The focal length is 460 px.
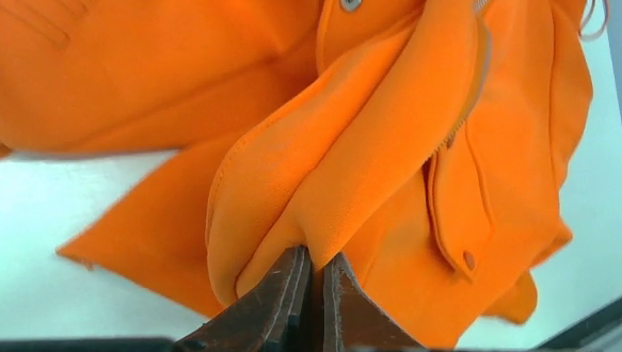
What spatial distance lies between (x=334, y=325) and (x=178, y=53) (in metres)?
0.282

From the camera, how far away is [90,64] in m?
0.297

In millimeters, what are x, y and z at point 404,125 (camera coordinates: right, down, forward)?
(31, -16, 152)

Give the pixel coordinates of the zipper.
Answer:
[480,79]

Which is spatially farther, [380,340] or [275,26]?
[275,26]

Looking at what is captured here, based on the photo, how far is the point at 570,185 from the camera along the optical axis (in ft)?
1.933

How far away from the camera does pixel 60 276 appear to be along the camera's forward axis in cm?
28.5

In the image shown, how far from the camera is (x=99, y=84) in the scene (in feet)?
0.979

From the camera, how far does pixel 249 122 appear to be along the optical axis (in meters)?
0.349

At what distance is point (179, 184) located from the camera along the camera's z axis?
1.034 feet

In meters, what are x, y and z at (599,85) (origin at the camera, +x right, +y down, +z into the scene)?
(0.418, -0.131, 0.656)

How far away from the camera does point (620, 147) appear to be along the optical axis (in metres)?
0.673

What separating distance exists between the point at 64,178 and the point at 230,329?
25.5 cm

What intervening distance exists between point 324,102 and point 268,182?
0.108 feet

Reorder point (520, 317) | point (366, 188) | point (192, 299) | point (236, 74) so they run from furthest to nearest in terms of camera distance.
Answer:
point (520, 317)
point (236, 74)
point (192, 299)
point (366, 188)

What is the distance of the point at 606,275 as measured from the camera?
24.27 inches

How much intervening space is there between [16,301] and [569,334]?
0.591m

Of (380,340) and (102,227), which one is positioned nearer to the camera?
(380,340)
